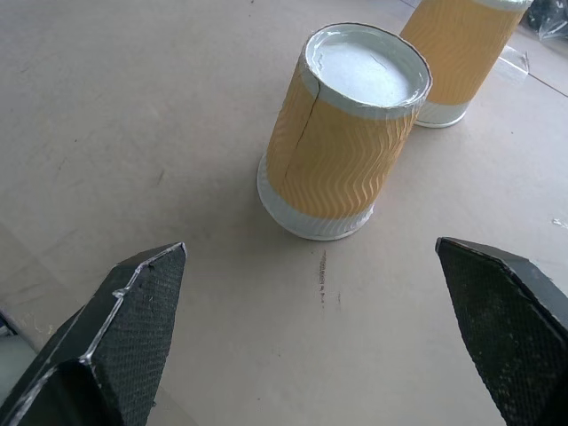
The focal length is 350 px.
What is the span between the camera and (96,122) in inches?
8.12

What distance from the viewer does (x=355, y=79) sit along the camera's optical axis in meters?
0.143

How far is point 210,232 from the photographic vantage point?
0.182 meters

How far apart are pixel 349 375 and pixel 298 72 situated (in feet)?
0.439

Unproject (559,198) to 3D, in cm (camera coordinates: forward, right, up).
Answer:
(23.6, 19.2, 1.0)

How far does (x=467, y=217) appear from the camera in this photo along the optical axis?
21.4 centimetres

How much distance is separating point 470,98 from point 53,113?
0.913ft

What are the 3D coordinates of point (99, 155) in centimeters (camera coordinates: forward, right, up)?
(19.5, -10.0, 3.2)

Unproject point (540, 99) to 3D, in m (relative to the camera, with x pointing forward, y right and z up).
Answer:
(0.295, 0.223, 0.097)

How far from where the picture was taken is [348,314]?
0.171m

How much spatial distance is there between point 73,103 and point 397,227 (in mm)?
207

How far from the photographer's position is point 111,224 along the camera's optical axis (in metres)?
0.175

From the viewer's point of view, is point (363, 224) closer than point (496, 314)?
No

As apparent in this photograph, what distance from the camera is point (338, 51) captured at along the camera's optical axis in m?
0.150

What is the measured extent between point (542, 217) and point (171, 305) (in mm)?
241

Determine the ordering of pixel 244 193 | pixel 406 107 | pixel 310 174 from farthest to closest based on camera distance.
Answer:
pixel 244 193 → pixel 310 174 → pixel 406 107

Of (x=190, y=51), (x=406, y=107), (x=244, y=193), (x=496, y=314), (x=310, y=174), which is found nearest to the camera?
(x=496, y=314)

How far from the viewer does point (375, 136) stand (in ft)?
0.471

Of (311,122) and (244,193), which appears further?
(244,193)

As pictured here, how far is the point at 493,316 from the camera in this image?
7.5cm

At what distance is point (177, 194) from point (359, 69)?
0.365ft
